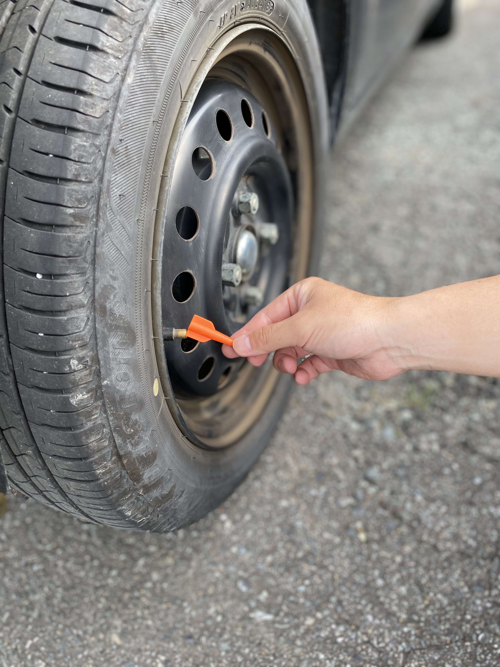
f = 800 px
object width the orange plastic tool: 23 millimeters.
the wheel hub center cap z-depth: 876 millimeters.
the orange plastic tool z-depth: 798 millimeters.
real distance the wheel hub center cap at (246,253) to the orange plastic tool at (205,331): 123 millimeters.
